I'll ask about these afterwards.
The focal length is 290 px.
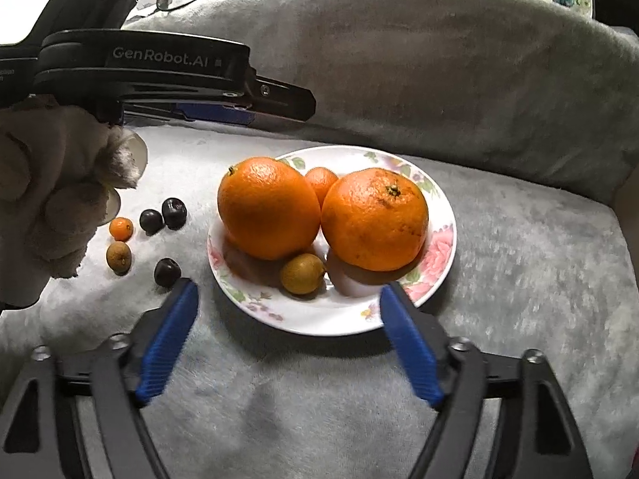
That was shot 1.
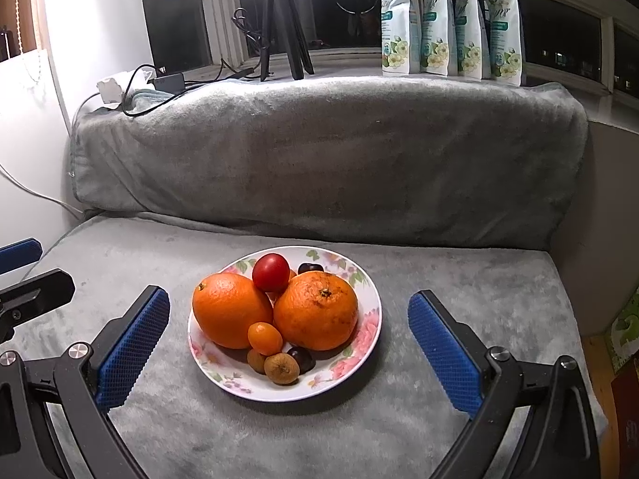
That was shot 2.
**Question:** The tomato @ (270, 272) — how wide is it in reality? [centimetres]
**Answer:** 3.4 cm

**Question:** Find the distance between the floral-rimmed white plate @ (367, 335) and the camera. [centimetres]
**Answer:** 22.1 cm

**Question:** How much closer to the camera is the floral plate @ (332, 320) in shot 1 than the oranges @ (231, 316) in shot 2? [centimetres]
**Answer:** 6.4 cm

